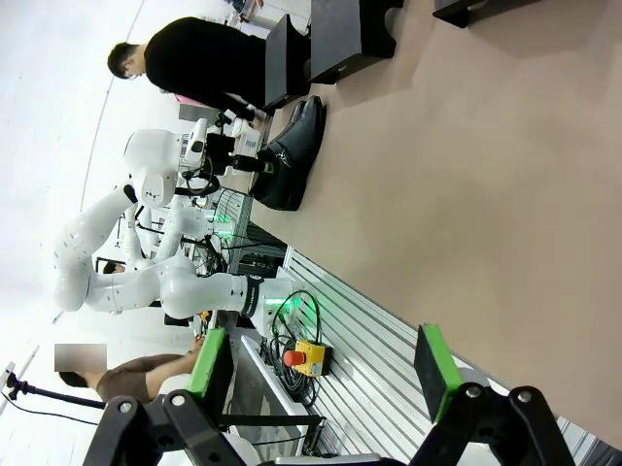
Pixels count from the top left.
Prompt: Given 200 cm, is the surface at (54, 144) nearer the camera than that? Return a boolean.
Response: False

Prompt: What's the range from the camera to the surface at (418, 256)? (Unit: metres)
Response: 0.41 m

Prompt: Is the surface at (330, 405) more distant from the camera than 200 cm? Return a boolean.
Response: False

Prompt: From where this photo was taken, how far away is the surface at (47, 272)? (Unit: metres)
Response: 4.46 m

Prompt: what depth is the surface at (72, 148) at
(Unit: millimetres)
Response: 4515 mm

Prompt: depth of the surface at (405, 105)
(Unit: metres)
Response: 0.48 m

